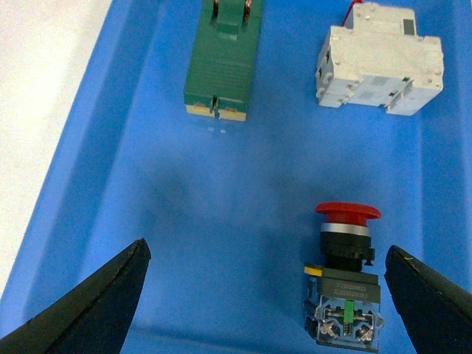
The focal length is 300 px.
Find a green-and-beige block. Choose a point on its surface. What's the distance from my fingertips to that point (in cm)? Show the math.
Where the fingertips would meet: at (261, 243), depth ≈ 10.2 cm
Green-and-beige block: at (222, 60), depth ≈ 19.9 cm
Forward = object depth − fingertip depth = 19.9 − 10.2 = 9.7 cm
Right of the fingertips ≈ -1.8 cm
Down from the fingertips ≈ -10.4 cm
Straight-line distance = √(forward² + right² + down²) = √(9.7² + (-1.8)² + (-10.4)²) = 14.3 cm
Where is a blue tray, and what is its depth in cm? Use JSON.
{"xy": [222, 207], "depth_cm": 19.8}
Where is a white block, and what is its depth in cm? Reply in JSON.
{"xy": [380, 70], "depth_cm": 18.9}
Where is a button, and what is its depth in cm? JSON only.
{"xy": [343, 280], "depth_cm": 15.5}
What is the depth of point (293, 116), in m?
0.22
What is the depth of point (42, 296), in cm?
15.7
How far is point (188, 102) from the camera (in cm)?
20.0
